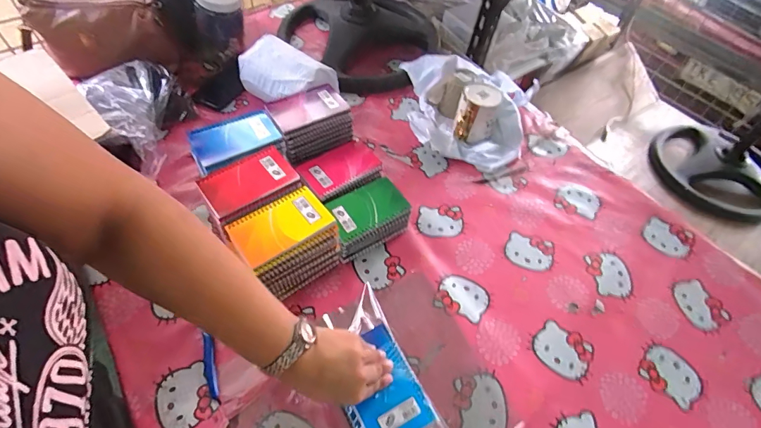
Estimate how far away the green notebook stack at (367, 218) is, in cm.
66.9
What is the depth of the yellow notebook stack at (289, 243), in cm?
59.7
